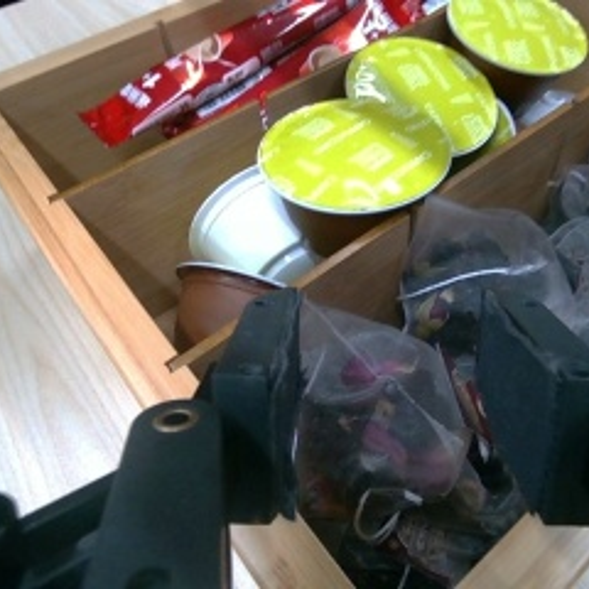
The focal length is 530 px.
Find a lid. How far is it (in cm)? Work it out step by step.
Position in the image: (352, 153)
Opposite edges: (258, 155), (450, 155)
Apparent size = 450 - 258 = 192 px
Actual size ≈ 5.2 cm
Depth = focal length * actual size / apparent size = 530 * 5.2 / 192 = 14.4 cm
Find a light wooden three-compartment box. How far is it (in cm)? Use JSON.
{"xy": [106, 202], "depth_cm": 15.7}
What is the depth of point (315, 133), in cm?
14.9
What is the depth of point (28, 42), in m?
0.35
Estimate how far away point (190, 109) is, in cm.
18.6
